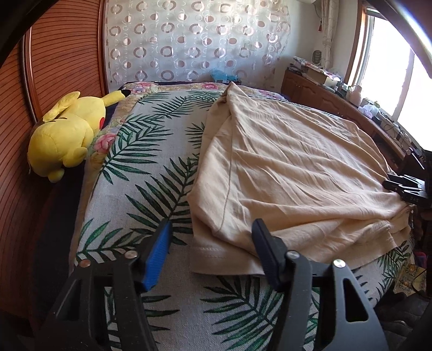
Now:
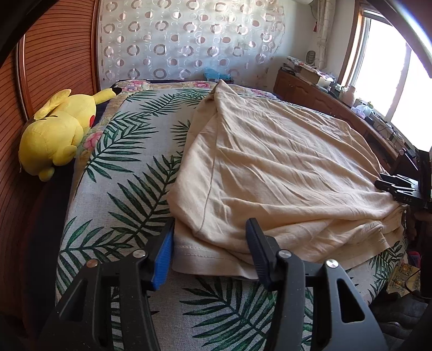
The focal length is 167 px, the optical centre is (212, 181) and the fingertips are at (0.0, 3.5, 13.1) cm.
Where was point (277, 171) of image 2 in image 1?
[291, 173]
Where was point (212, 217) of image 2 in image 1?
[232, 218]
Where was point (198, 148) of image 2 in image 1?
[214, 151]
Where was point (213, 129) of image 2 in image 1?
[228, 132]
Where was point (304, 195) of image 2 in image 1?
[316, 196]
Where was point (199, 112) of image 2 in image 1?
[212, 114]
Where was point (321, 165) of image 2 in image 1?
[331, 166]
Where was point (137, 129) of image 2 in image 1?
[151, 131]
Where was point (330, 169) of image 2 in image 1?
[340, 170]
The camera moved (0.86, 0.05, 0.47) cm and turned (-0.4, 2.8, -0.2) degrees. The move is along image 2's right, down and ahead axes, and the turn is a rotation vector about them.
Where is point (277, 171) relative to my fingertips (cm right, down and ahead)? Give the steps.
Match in image 1: (291, 173)
Lens distortion: small
Corrected for the turn = (291, 173) rotated by (0.4, -2.8, 0.2) degrees = (281, 172)
Shift in x = 281 - 277 = 4 px, too small to triangulate
Depth: about 16.4 cm
Right of the camera: about 6.8 cm
Down from the camera: about -1.0 cm
Offset = (right, down, depth) - fingertips = (6.8, -1.0, 16.4) - (0.0, 3.5, 13.1) = (6.8, -4.5, 3.3) cm
Between the fingers? no
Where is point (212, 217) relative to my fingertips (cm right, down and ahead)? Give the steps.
Match in image 1: (232, 218)
Lens distortion: small
Corrected for the turn = (232, 218) rotated by (0.4, -2.8, 0.2) degrees = (224, 217)
Shift in x = 224 - 212 = 12 px
Pixels from centre = 224 - 212 = 12 px
Depth = (focal length * move right - pixels from centre * move ahead) / shift = (167 * 0.86 - 12 * 0.47) / 12 = (143.62 - 5.64) / 12 = 137.98 / 12 = 11.5 cm
Right of the camera: about 0.1 cm
Down from the camera: about 2.6 cm
Offset = (right, down, depth) - fingertips = (0.1, 2.6, 11.5) - (0.0, 3.5, 13.1) = (0.1, -0.9, -1.6) cm
Between the fingers? maybe
